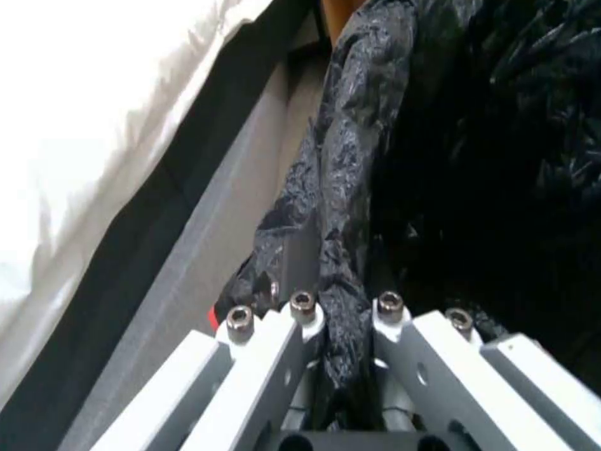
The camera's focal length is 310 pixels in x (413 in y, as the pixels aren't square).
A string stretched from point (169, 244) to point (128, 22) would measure 22.2 cm.
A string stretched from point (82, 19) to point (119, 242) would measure 18.7 cm.
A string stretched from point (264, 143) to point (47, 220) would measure 49.8 cm.
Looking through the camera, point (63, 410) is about 32.6 cm away.
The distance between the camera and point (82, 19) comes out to 31.9 cm.
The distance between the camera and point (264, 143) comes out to 73.1 cm.
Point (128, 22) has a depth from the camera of 36.3 cm.
